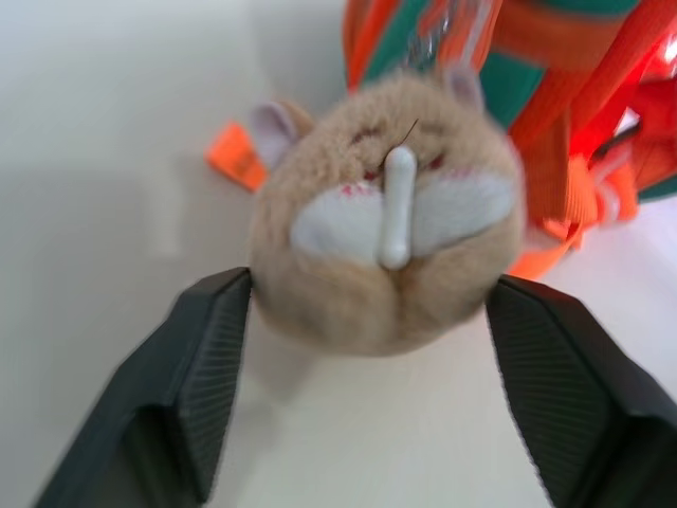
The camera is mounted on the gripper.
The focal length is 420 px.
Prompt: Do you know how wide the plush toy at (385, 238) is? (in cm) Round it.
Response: 6 cm

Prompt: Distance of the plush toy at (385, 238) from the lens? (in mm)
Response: 89 mm

